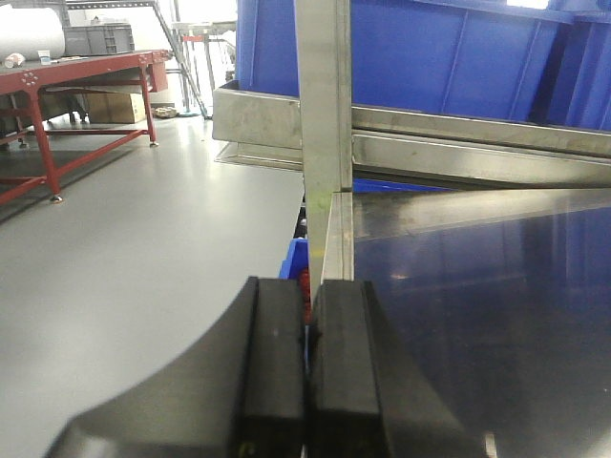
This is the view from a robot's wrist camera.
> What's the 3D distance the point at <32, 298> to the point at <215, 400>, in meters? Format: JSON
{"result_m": 1.74}
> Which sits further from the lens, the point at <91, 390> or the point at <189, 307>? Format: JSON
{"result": "point at <189, 307>"}
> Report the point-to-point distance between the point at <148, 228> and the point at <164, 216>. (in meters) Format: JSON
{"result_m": 0.14}
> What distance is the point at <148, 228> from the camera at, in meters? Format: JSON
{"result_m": 2.06}
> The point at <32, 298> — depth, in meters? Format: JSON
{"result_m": 1.56}
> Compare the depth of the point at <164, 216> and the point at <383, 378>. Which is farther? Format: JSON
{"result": "point at <164, 216>"}
